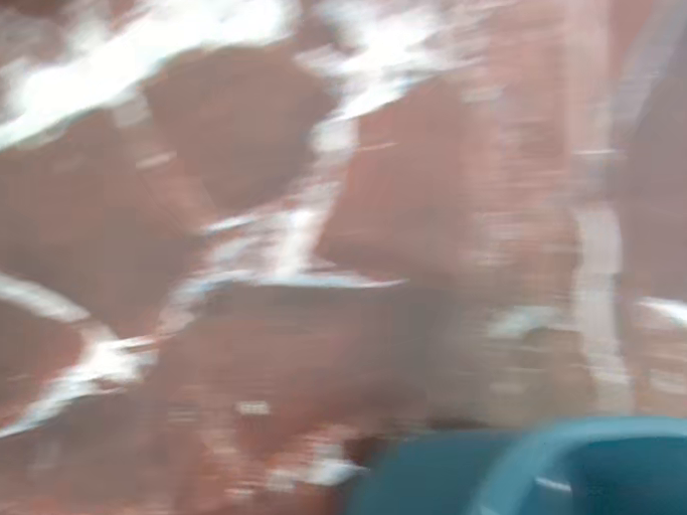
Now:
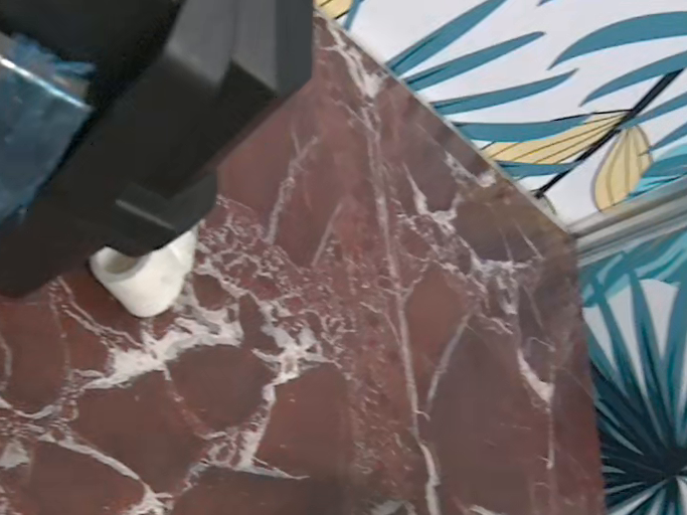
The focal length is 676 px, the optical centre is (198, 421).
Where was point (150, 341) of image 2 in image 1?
[95, 43]
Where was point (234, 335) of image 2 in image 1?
[270, 23]
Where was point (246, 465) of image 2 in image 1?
[291, 272]
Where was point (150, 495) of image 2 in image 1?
[106, 345]
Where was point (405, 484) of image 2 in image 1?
[558, 276]
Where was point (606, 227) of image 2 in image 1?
out of view
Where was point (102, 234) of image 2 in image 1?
out of view
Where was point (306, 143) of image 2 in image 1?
out of view
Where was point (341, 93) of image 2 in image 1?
out of view
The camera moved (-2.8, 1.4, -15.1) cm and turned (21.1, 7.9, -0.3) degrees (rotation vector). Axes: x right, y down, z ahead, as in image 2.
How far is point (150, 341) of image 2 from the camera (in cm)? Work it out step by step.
In image 1: (95, 43)
Lens distortion: small, but non-square pixels can throw off triangulation
Depth ≈ 34.5 cm
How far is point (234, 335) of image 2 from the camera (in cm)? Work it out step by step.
In image 1: (270, 23)
Lens distortion: small, but non-square pixels can throw off triangulation
Depth ≈ 38.4 cm
